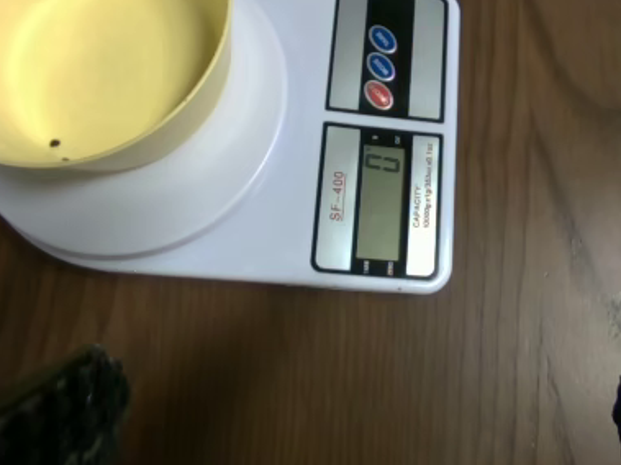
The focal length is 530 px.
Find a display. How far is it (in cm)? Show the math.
Pixel: (380, 212)
Opposite edges: (378, 260), (385, 147)
Size in the image = √((385 - 378)² + (260 - 147)²) = 113 px
Physical size ≈ 5.2 cm
Distance = focal length · physical size / size in the image = 530 · 5.2 / 113 = 24.4 cm
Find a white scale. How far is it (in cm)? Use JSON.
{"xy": [300, 198], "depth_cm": 23.6}
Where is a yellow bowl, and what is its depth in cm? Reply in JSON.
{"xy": [61, 12], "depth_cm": 22.9}
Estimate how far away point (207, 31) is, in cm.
22.3
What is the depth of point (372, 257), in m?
0.233
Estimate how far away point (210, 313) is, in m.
0.245
